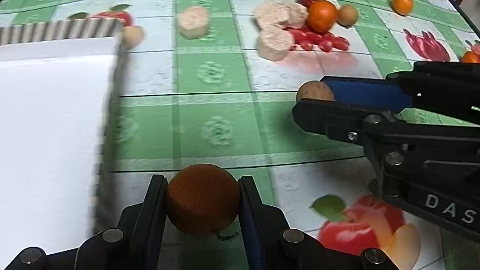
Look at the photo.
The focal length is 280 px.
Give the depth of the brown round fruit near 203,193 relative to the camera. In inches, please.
4.2 inches
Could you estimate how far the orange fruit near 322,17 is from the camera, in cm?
22.9 centimetres
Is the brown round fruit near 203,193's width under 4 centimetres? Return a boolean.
true
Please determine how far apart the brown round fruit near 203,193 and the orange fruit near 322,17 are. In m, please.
0.209 metres
